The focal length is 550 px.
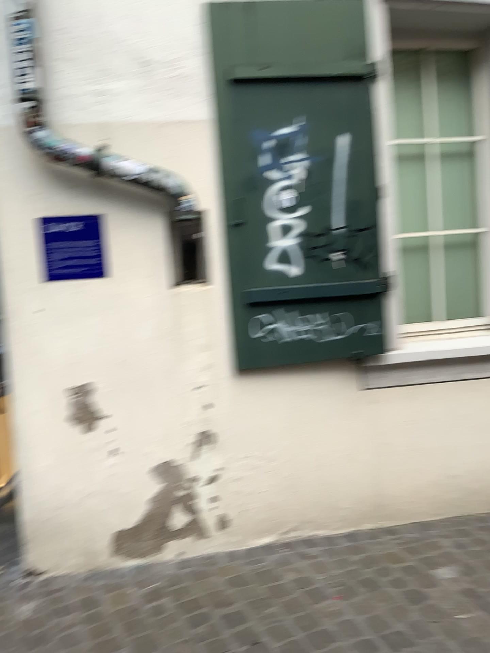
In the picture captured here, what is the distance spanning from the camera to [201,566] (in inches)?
96.3

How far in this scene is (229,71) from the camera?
8.02 feet

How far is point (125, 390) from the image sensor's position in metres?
2.49

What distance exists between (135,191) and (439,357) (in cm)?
167

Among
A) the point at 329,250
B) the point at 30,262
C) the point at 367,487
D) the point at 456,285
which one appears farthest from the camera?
the point at 456,285

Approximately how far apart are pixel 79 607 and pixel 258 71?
7.85ft

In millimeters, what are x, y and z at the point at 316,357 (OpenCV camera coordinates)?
(344, 179, 2584)

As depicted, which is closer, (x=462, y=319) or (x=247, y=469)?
(x=247, y=469)

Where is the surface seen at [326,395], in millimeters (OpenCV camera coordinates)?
(404, 372, 2664)

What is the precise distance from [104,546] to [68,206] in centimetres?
154

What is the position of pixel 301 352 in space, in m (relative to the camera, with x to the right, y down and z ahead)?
(0.27, 0.15, 2.57)

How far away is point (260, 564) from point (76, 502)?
87cm

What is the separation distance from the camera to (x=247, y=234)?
2.50 metres

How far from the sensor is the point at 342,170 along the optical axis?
2.54 metres

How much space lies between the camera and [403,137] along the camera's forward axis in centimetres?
300

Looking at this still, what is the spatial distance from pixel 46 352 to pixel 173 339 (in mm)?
566

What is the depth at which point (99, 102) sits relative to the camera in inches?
94.6

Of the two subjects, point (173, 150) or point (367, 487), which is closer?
point (173, 150)

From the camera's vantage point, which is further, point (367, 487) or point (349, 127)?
point (367, 487)

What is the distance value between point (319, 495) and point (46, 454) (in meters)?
1.31

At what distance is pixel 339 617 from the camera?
6.68 ft

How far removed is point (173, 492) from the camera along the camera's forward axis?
2533 millimetres

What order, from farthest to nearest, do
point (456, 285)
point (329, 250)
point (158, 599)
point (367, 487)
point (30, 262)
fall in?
1. point (456, 285)
2. point (367, 487)
3. point (329, 250)
4. point (30, 262)
5. point (158, 599)
